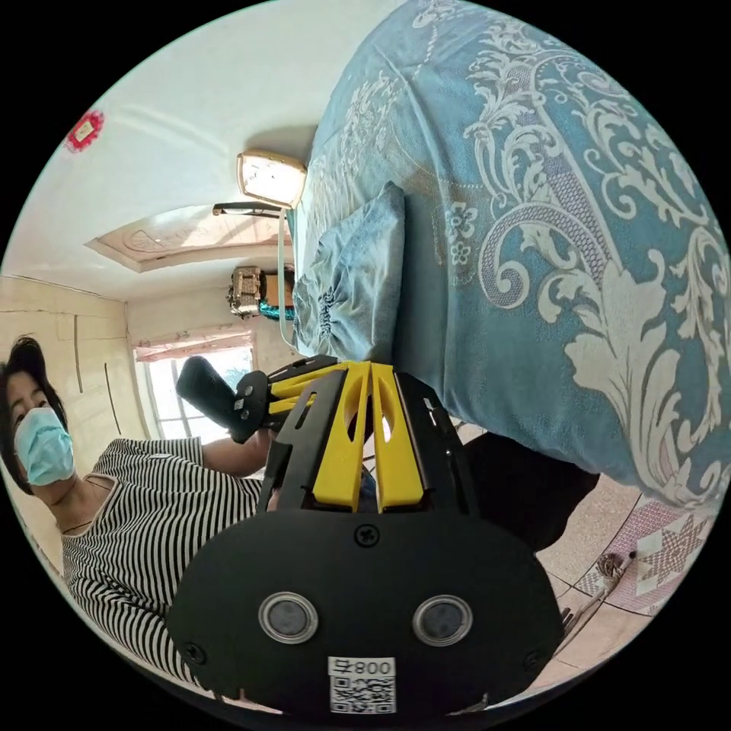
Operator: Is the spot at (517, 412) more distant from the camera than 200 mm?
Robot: Nope
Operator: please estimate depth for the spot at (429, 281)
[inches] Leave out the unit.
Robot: 8.5
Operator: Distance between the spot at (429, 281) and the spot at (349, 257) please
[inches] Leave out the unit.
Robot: 8.2
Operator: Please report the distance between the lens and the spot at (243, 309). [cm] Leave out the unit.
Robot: 262.7
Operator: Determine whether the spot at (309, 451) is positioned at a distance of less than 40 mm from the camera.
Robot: Nope
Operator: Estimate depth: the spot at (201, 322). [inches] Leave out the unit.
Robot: 119.6
